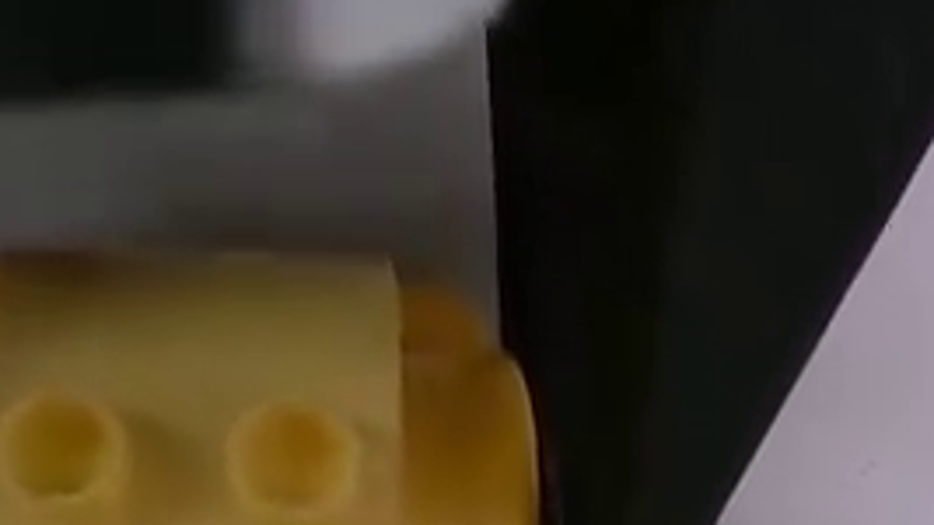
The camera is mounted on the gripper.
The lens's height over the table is 0.133 m.
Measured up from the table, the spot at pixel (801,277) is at 0.053 m.
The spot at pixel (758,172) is 0.058 m above the table.
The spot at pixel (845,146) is 0.059 m above the table.
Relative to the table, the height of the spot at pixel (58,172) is 0.000 m.
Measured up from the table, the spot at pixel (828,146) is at 0.059 m.
